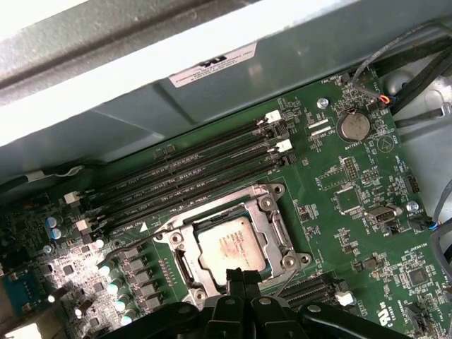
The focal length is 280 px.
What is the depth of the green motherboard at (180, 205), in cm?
20.8
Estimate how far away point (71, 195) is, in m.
0.19
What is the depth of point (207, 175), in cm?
20.3
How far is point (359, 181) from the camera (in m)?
0.20
